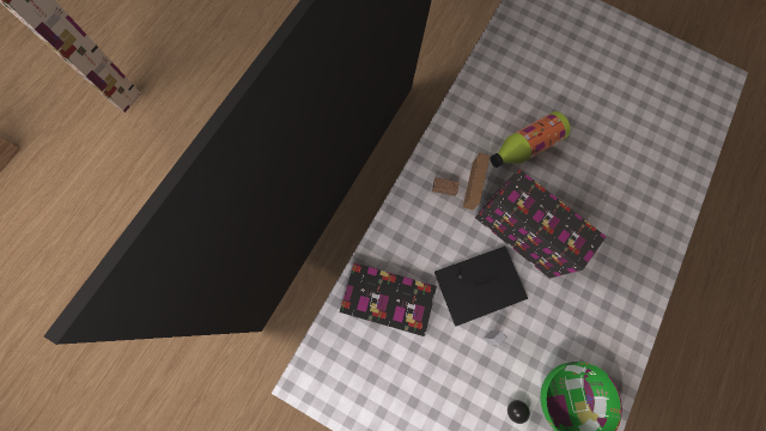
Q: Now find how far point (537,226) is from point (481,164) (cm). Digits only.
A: 19.4
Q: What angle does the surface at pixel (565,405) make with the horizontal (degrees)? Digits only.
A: 0
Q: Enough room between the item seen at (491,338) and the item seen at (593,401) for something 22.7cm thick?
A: Nope
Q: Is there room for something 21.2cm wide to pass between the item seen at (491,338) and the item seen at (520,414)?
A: Nope
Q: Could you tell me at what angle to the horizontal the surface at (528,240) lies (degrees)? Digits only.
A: 90
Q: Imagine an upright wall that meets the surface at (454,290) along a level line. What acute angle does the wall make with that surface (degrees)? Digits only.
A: 90
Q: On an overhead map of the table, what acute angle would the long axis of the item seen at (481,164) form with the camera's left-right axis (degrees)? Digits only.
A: 75
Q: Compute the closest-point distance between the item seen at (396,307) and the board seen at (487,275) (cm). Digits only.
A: 1.2
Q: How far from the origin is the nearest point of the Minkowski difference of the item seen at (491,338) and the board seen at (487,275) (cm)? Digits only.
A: 3.3
